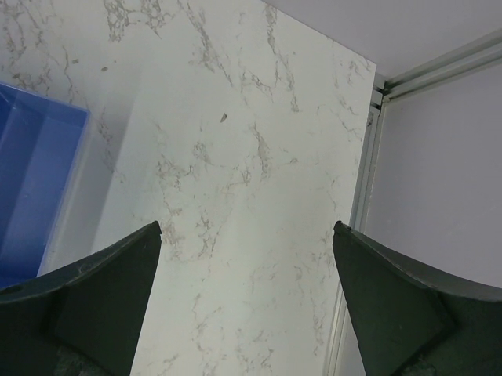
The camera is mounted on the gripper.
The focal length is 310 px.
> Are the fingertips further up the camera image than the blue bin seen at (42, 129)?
No.
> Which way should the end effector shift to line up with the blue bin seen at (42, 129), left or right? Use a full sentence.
The blue bin seen at (42, 129) lies to the gripper's left.
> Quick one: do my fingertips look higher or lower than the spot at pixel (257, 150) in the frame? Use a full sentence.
In the frame, the fingertips appear lower than the spot at pixel (257, 150).
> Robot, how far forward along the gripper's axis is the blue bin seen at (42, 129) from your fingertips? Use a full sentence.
Moving straight along its axis, the tool tip reaches the level of the blue bin seen at (42, 129) after 161 mm.
